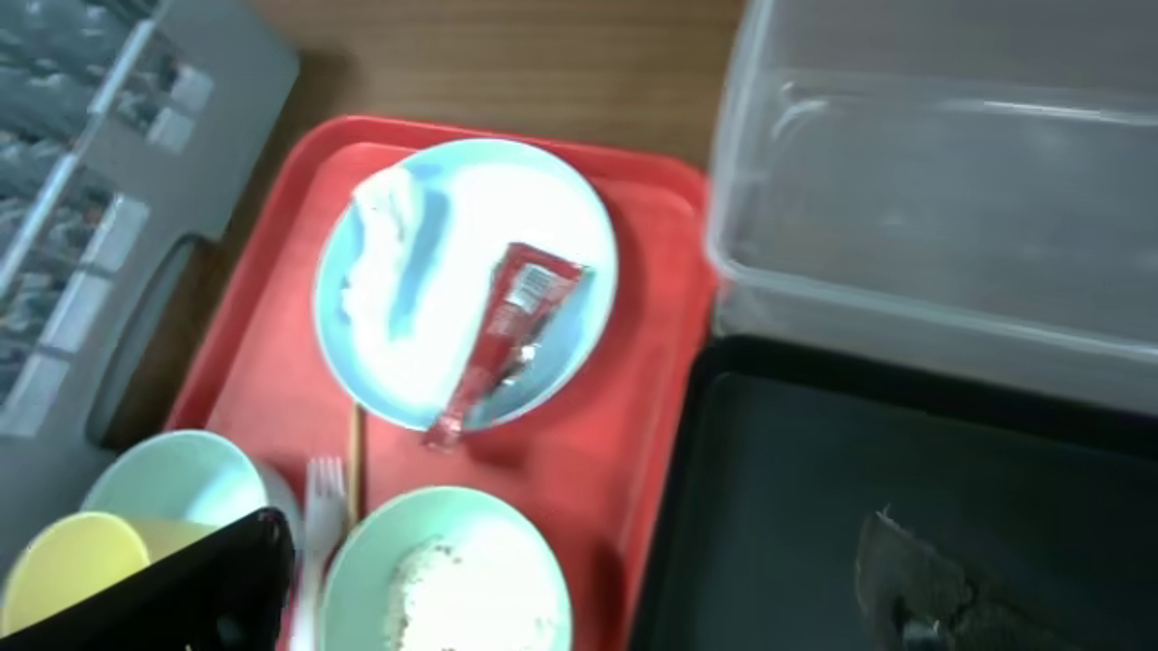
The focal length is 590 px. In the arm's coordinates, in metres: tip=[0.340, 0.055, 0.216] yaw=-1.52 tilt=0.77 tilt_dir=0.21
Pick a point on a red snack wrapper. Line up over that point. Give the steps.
Red snack wrapper: at (536, 277)
Spot straight below the gripper: (638, 529)
Offset right in the image ~ -0.054 m
Offset up in the image ~ 0.137 m
Image right, in the arm's axes = (cos(yaw), sin(yaw)) = (cos(-1.52), sin(-1.52)) = (0.051, -0.999)
Image up, in the arm's axes = (-sin(yaw), cos(yaw)) = (0.999, 0.051)
Move = offset right * image right + offset up * image up = -0.054 * (0.051, -0.999) + 0.137 * (0.999, 0.051) = (0.134, 0.061) m
Target = tip + move = (0.340, 0.055) + (0.134, 0.061) = (0.474, 0.116) m
Distance to move = sqrt(0.134**2 + 0.061**2) = 0.147 m
Lined up already (within 0.02 m)? 0.147 >= 0.02, so no
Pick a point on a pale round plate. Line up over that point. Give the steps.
Pale round plate: at (509, 196)
Spot straight below the gripper: (638, 529)
Offset right in the image ~ -0.076 m
Offset up in the image ~ 0.199 m
Image right, in the arm's axes = (cos(yaw), sin(yaw)) = (cos(-1.52), sin(-1.52)) = (0.051, -0.999)
Image up, in the arm's axes = (-sin(yaw), cos(yaw)) = (0.999, 0.051)
Move = offset right * image right + offset up * image up = -0.076 * (0.051, -0.999) + 0.199 * (0.999, 0.051) = (0.195, 0.086) m
Target = tip + move = (0.340, 0.055) + (0.195, 0.086) = (0.535, 0.141) m
Distance to move = sqrt(0.195**2 + 0.086**2) = 0.213 m
Lined up already (within 0.02 m)? 0.213 >= 0.02, so no
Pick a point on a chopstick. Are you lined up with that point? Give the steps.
Chopstick: at (355, 458)
Spot straight below the gripper: (638, 529)
Offset right in the image ~ -0.163 m
Offset up in the image ~ 0.037 m
Image right, in the arm's axes = (cos(yaw), sin(yaw)) = (cos(-1.52), sin(-1.52)) = (0.051, -0.999)
Image up, in the arm's axes = (-sin(yaw), cos(yaw)) = (0.999, 0.051)
Move = offset right * image right + offset up * image up = -0.163 * (0.051, -0.999) + 0.037 * (0.999, 0.051) = (0.029, 0.165) m
Target = tip + move = (0.340, 0.055) + (0.029, 0.165) = (0.369, 0.220) m
Distance to move = sqrt(0.029**2 + 0.165**2) = 0.168 m
Lined up (within 0.02 m)? 0.168 >= 0.02, so no
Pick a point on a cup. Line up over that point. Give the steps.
Cup: at (98, 545)
Spot straight below the gripper: (638, 529)
Offset right in the image ~ -0.244 m
Offset up in the image ~ -0.010 m
Image right, in the arm's axes = (cos(yaw), sin(yaw)) = (cos(-1.52), sin(-1.52)) = (0.051, -0.999)
Image up, in the arm's axes = (-sin(yaw), cos(yaw)) = (0.999, 0.051)
Move = offset right * image right + offset up * image up = -0.244 * (0.051, -0.999) + (-0.010) * (0.999, 0.051) = (-0.022, 0.243) m
Target = tip + move = (0.340, 0.055) + (-0.022, 0.243) = (0.318, 0.298) m
Distance to move = sqrt((-0.022)**2 + 0.243**2) = 0.244 m
Lined up already (within 0.02 m)? 0.244 >= 0.02, so no
